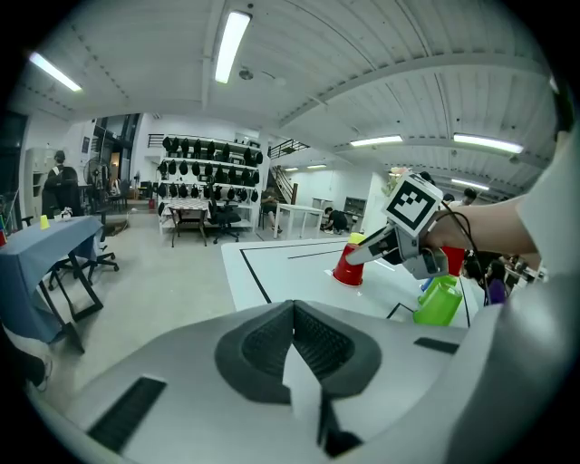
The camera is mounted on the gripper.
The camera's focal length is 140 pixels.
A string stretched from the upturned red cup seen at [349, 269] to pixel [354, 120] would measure 3.53 metres.
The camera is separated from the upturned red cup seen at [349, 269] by 0.26 metres.
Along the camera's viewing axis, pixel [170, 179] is 1.96 metres out.
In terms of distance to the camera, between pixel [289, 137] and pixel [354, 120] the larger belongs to pixel [289, 137].
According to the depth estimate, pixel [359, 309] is 0.20 metres from the camera.
